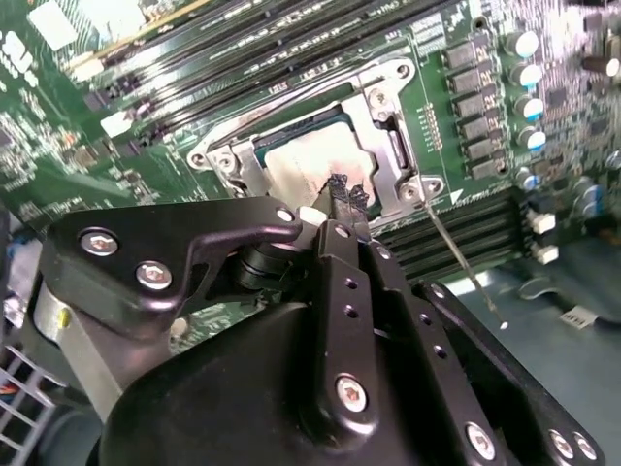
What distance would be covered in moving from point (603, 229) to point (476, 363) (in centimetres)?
15.2

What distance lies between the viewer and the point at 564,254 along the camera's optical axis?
20.0 centimetres

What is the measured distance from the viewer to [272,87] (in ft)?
0.50

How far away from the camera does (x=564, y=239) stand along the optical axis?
0.20 metres

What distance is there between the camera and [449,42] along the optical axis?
14.8 centimetres

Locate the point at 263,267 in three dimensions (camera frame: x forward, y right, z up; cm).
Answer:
(10.9, -1.3, -1.0)

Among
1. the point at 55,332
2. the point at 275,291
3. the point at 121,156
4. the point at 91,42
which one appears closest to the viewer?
the point at 55,332

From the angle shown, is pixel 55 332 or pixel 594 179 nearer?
pixel 55 332

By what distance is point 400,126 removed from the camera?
0.16m

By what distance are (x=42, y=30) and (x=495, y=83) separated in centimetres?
17.7

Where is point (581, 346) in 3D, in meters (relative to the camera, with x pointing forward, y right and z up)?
(0.164, 0.117, -0.049)

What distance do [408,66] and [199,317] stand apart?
0.561ft

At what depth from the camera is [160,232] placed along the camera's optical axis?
0.08 metres

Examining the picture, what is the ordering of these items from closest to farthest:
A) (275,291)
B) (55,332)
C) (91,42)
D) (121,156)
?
(55,332)
(275,291)
(91,42)
(121,156)

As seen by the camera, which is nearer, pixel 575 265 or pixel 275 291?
pixel 275 291

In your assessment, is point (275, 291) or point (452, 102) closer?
point (275, 291)

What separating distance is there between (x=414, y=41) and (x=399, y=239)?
0.09 metres

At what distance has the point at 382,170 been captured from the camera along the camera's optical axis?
0.17 metres

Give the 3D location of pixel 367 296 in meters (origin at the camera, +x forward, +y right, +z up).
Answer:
(0.091, 0.014, -0.015)

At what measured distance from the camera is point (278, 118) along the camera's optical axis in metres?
0.16

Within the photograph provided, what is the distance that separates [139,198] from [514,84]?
0.565ft

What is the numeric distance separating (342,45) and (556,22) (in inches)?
3.25

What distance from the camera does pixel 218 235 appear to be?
91mm
